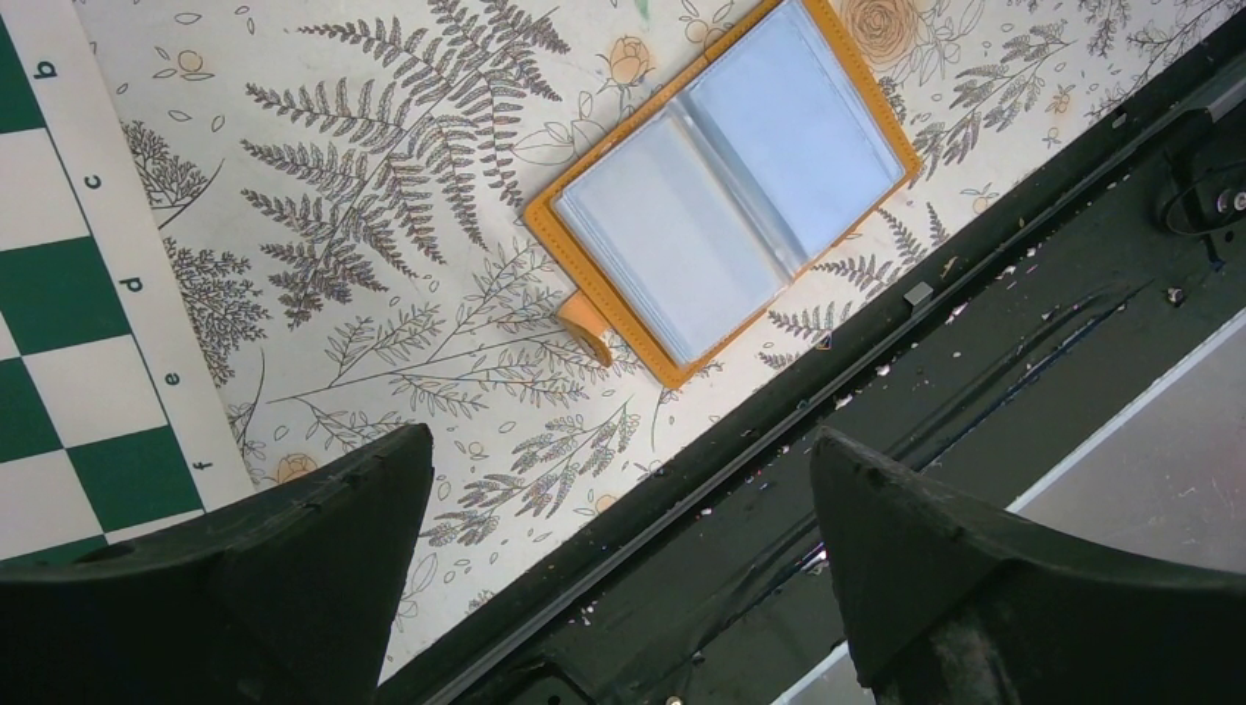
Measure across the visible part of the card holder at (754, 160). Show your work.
Physical span ~ 15.7 cm
Opposite edges: (594, 303), (862, 66)
Span in the image = sqrt((862 - 594)**2 + (303 - 66)**2) = 358 px
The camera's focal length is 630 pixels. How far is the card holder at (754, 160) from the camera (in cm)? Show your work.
Depth = focal length * physical span / span in the image = 630 * 15.7 / 358 = 27.6 cm
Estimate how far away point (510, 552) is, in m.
0.291
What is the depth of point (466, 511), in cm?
28.1
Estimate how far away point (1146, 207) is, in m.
0.332
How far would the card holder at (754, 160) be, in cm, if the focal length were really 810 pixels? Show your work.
Depth = focal length * physical span / span in the image = 810 * 15.7 / 358 = 35.5 cm
